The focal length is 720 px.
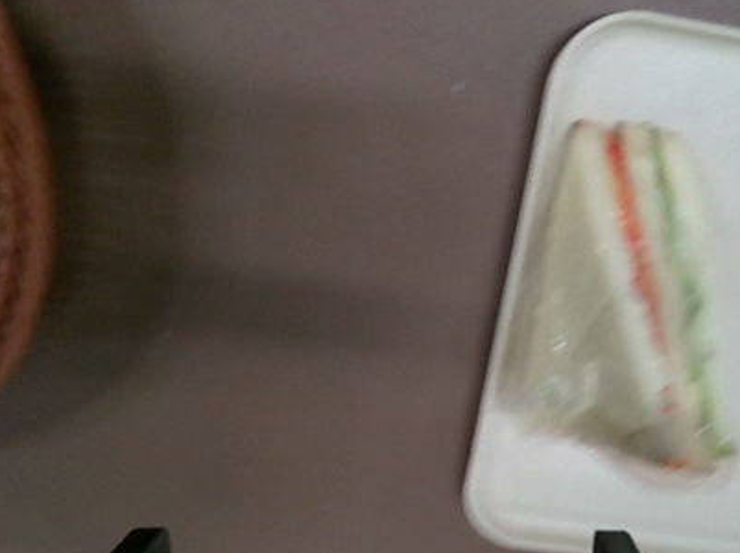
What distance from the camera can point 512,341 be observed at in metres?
0.34

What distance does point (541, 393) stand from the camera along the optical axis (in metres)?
0.33

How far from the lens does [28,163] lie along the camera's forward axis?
279 millimetres

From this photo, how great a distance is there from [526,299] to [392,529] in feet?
0.50

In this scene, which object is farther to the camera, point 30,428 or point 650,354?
point 30,428

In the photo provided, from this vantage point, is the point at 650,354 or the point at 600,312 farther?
the point at 600,312

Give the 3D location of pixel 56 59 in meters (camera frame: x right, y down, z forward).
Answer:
(-0.133, -0.092, 0.324)

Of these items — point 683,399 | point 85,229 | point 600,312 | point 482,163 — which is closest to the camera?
point 683,399

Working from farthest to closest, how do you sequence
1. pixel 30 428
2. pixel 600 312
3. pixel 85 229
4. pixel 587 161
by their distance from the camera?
pixel 30 428 > pixel 85 229 > pixel 587 161 > pixel 600 312

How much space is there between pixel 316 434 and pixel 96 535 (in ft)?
0.46

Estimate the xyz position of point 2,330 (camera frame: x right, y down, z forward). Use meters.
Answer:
(-0.147, 0.022, 0.302)

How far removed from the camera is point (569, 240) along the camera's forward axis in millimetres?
305

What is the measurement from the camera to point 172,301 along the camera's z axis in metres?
0.35

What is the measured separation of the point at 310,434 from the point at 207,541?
3.59 inches

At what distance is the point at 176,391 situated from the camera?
0.37 m

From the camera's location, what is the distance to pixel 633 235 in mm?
276

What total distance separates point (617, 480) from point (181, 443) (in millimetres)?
228

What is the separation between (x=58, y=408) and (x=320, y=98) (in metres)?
0.21

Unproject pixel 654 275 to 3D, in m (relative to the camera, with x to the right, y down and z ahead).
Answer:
(0.110, 0.000, 0.268)

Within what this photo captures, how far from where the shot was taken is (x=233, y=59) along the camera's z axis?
12.52 inches

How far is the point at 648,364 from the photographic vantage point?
25.3cm

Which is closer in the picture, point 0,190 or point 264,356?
point 0,190

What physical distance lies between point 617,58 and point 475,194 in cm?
8.4
